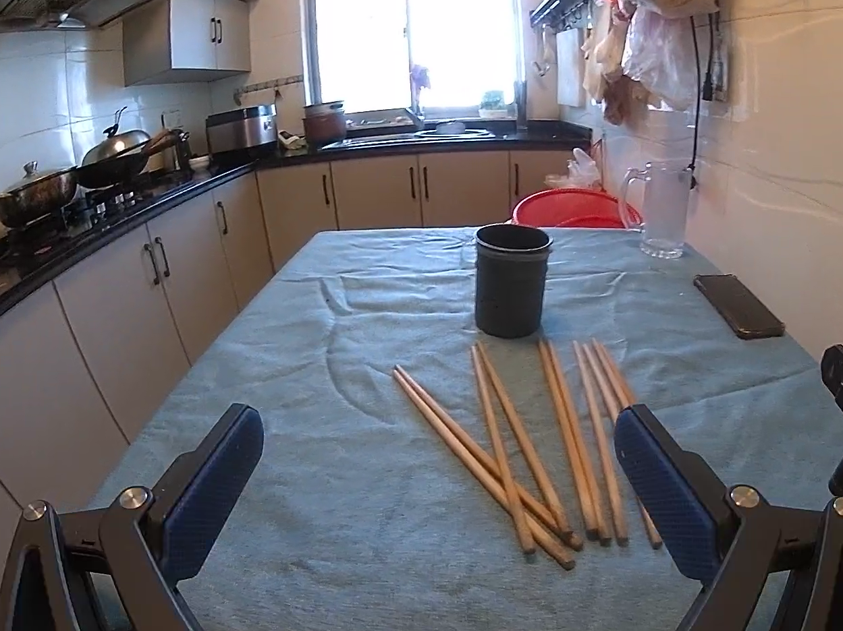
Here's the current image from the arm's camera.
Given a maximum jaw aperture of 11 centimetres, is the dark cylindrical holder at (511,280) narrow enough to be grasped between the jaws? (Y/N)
Y.
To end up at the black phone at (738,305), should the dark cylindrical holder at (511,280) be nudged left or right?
Right.
